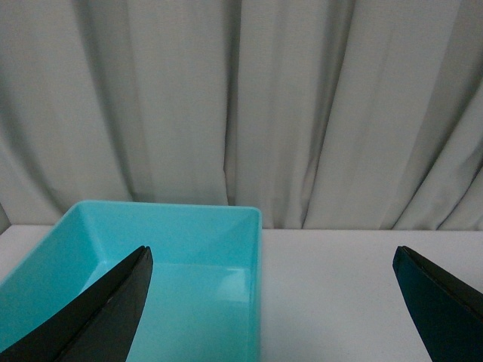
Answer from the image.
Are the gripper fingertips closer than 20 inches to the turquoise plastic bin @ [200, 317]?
Yes
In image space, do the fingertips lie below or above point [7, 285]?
Above
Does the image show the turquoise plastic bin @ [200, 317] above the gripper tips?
No
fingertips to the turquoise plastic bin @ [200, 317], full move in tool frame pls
2.3 inches left, 10.0 inches down, 6.3 inches forward
